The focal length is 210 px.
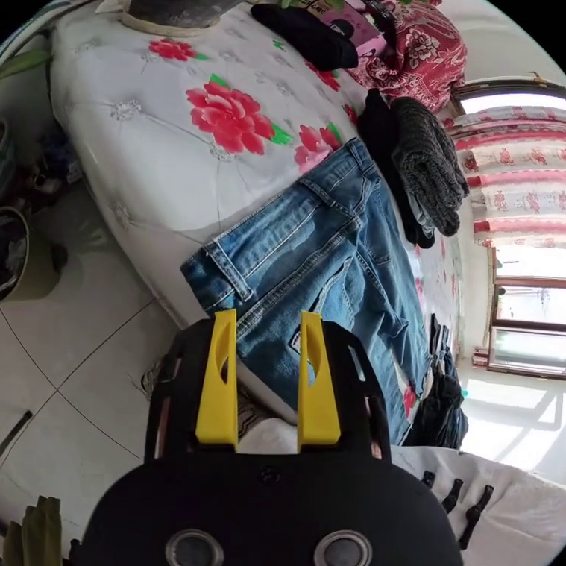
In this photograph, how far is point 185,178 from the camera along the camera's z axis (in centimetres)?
17.2

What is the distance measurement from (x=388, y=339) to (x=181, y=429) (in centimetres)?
47.0

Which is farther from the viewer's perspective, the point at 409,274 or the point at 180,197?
the point at 409,274

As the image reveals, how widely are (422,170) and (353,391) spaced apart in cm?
53.4

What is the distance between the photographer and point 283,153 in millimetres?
261

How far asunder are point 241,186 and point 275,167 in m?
0.067

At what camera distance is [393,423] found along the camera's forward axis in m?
0.484

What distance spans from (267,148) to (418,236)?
21.89 inches

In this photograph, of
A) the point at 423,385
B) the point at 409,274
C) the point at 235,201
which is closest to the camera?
the point at 235,201

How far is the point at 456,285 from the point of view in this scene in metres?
1.455

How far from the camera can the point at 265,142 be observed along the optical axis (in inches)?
9.55

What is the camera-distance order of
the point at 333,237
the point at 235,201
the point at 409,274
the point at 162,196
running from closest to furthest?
the point at 162,196 → the point at 235,201 → the point at 333,237 → the point at 409,274

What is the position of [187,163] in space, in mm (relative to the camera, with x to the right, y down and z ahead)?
(-89, -117, 173)

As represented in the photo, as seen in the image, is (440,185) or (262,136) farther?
(440,185)

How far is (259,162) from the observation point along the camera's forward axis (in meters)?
0.233

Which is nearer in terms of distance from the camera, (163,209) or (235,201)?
(163,209)

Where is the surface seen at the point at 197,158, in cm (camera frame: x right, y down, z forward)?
(-8.2, -12.6, 18.0)

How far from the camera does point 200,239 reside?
18.1 cm

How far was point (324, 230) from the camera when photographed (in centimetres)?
26.5

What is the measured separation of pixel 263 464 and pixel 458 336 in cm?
269.4

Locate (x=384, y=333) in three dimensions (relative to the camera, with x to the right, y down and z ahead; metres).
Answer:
(0.219, 0.103, 0.412)

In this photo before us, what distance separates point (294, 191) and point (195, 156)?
0.424 feet

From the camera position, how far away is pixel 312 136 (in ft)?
0.999
